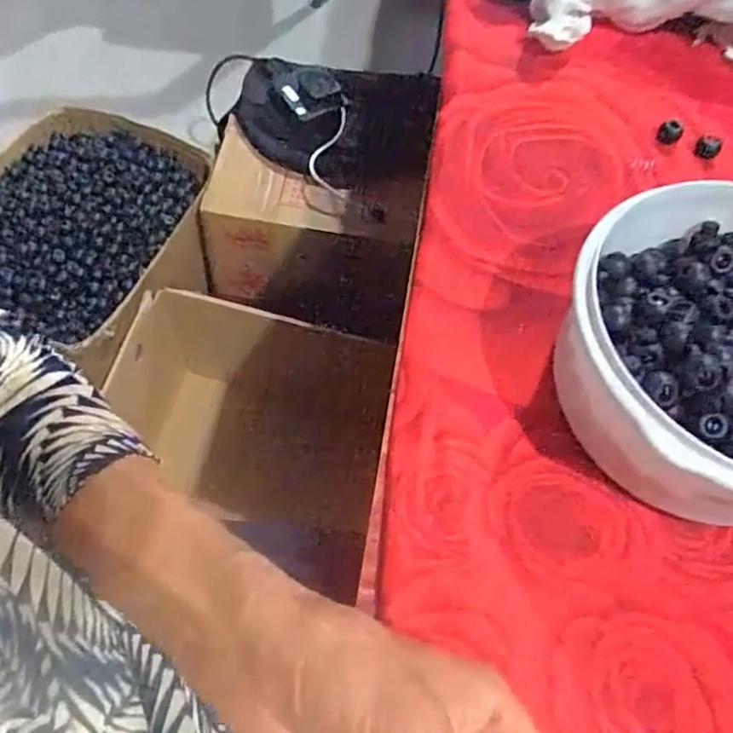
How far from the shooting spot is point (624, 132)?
44.1cm

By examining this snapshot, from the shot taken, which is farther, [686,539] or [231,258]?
[231,258]

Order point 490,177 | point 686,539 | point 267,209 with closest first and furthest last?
point 686,539
point 490,177
point 267,209

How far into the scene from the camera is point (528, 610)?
0.286 metres

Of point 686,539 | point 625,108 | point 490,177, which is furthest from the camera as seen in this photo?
point 625,108

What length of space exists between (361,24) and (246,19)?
11.01 inches

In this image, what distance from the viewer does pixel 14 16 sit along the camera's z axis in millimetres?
1473

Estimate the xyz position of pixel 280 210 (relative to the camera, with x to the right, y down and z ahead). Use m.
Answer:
(-0.099, -0.181, 0.772)

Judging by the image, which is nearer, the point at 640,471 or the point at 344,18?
the point at 640,471

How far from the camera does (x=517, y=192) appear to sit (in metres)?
0.403

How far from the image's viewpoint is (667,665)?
28.3cm

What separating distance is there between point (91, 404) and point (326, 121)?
593mm

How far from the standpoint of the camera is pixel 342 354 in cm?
72.6

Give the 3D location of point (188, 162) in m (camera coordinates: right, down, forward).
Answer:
(-0.217, -0.250, 0.815)

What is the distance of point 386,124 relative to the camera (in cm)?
79.3

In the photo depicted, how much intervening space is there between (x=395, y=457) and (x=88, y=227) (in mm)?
559

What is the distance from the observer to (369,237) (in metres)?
0.748

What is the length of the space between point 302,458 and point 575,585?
49.4cm

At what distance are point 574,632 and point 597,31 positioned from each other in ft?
1.382

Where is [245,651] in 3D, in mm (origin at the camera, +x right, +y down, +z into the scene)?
(-40, 93, 219)

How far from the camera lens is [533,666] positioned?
275 mm

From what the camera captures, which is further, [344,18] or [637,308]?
[344,18]

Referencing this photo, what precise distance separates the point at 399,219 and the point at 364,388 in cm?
19.3
